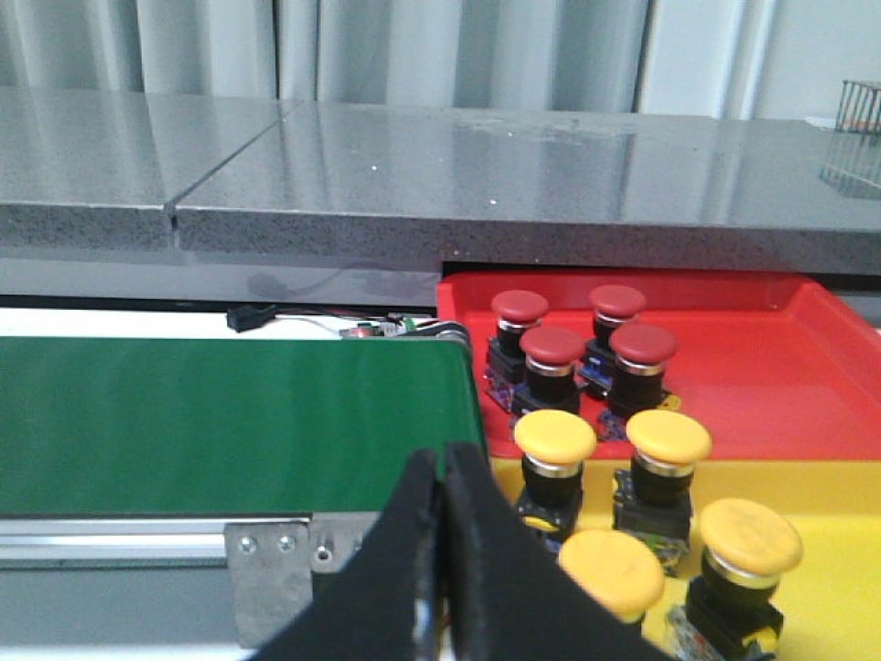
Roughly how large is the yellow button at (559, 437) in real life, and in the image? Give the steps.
Physical size ≈ 3.7 cm
Opposite edges: (514, 437), (595, 437)
Size in pixels = 595 - 514 = 81 px
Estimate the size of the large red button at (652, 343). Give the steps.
Physical size ≈ 3.7 cm
Opposite edges: (610, 343), (676, 343)
Size in pixels = 676 - 610 = 66 px
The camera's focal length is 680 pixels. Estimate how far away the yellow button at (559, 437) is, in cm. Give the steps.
Distance = focal length × physical size / size in pixels = 680 × 3.7 / 81 = 31.1 cm
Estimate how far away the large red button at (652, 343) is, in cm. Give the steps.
Distance = focal length × physical size / size in pixels = 680 × 3.7 / 66 = 38.1 cm
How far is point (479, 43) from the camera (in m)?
1.138
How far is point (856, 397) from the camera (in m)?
0.486
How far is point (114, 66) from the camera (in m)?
1.099
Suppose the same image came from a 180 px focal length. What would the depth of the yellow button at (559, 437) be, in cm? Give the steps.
Distance = focal length × physical size / size in pixels = 180 × 3.7 / 81 = 8.2 cm
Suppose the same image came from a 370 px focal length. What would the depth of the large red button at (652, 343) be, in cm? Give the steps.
Distance = focal length × physical size / size in pixels = 370 × 3.7 / 66 = 20.7 cm
